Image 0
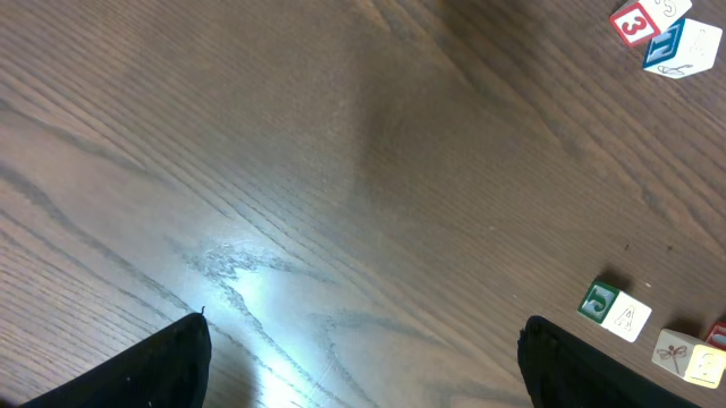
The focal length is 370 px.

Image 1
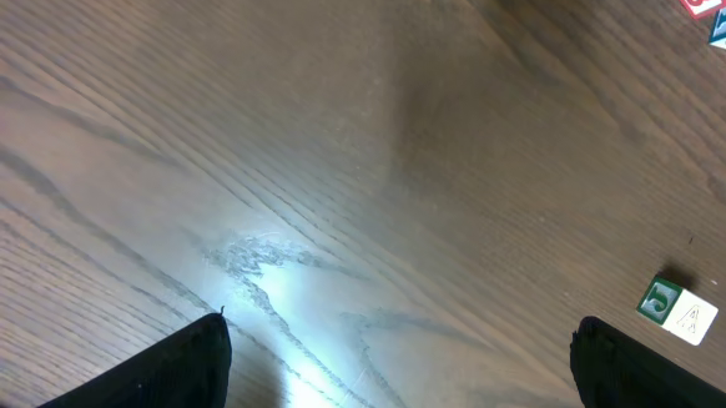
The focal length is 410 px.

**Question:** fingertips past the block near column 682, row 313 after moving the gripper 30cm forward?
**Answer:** Yes.

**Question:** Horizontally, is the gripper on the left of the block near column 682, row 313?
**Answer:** Yes.

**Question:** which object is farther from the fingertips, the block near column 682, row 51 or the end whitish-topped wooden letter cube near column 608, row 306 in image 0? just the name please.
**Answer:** block

